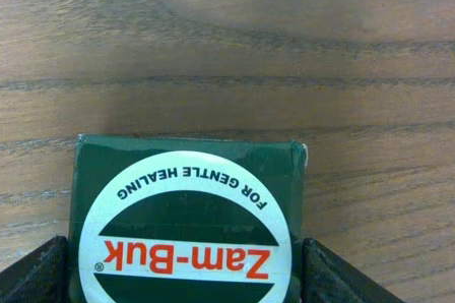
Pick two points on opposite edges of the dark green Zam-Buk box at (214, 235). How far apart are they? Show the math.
True size ≈ 6.0 cm
Edge pixels: (69, 231), (300, 238)
Size in the image = √((300 − 69)² + (238 − 231)²) = 231 px
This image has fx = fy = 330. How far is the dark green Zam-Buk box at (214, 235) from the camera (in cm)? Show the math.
Depth = focal length × true size / size in the image = 330 × 6.0 / 231 = 8.6 cm
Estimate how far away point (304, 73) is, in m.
0.11
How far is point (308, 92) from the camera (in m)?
0.11
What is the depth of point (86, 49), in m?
0.11
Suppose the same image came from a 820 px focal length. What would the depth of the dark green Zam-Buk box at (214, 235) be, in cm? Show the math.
Depth = focal length × true size / size in the image = 820 × 6.0 / 231 = 21.3 cm
